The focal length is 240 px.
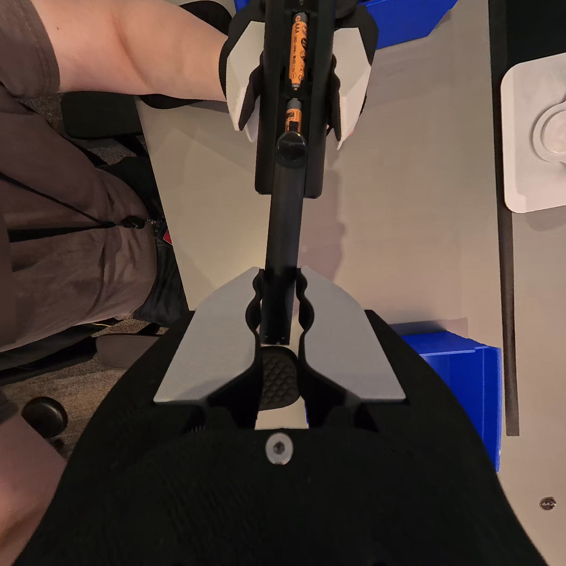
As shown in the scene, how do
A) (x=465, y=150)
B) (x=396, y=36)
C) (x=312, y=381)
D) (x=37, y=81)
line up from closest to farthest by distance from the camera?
(x=312, y=381) → (x=37, y=81) → (x=396, y=36) → (x=465, y=150)

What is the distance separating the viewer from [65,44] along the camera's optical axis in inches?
11.46

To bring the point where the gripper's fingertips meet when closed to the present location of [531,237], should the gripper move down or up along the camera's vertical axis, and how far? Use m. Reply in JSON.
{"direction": "up", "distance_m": 0.073}

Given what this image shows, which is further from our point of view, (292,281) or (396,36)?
(396,36)

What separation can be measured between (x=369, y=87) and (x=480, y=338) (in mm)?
485

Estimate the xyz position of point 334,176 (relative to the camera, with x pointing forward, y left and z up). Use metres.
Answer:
(0.411, -0.089, 0.185)

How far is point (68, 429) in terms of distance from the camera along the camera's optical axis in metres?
1.38

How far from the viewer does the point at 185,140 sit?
413 millimetres

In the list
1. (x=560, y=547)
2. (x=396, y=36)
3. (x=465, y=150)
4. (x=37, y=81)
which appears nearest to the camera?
(x=37, y=81)

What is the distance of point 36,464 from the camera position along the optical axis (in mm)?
244

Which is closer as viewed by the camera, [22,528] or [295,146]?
[295,146]

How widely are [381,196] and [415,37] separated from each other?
0.23m

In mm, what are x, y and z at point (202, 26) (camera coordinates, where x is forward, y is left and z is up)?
(304, 103, 328)

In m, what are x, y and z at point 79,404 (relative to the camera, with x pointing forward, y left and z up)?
(1.347, 1.153, -0.690)

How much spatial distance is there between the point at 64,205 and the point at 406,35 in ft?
1.86

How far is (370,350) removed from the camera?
7.8 centimetres

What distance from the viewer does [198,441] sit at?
0.168ft

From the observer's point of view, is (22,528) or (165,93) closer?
(22,528)

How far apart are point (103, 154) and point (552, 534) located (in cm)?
197.3

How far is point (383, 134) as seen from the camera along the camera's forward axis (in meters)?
0.40

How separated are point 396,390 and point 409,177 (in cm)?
44.0

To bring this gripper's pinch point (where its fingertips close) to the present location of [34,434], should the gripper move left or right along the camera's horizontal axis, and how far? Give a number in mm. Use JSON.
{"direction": "left", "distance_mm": 266}

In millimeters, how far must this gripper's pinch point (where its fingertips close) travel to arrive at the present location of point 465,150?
448

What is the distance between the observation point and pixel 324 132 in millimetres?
149

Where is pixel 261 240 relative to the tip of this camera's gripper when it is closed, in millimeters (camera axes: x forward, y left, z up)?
(291, 38, 71)

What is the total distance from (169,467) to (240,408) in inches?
1.13

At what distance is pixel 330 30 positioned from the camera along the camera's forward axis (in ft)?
0.47
